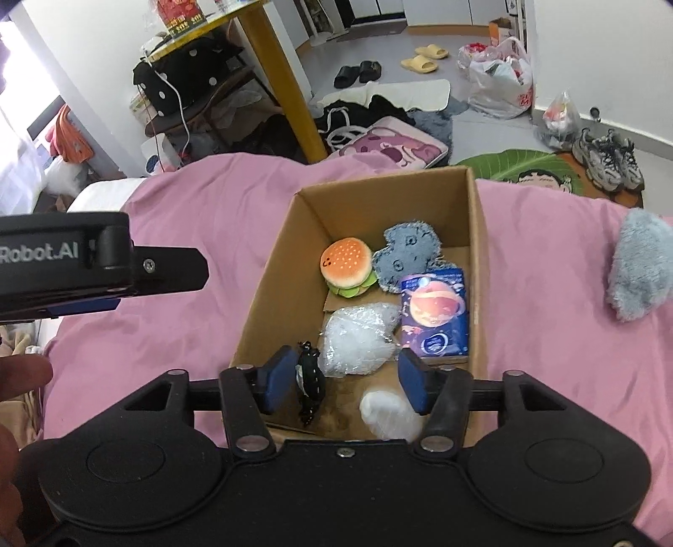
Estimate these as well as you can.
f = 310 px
camera-to-blue tissue pack seen at x=435, y=317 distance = 23.1 cm
nearer of the yellow table leg seen at x=279, y=80 and the surface at x=506, y=171 = the yellow table leg seen at x=279, y=80
the burger plush seen at x=347, y=266–the blue-grey flat plush seen at x=406, y=254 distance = 5.4 cm
the blue-grey flat plush seen at x=406, y=254 observed depth = 26.9 cm
viewer distance to the cardboard box seen at x=477, y=236 = 18.3 cm
range to the green cartoon mat seen at x=525, y=168 = 88.9 cm
the burger plush seen at x=347, y=266 distance from lens = 28.5 cm
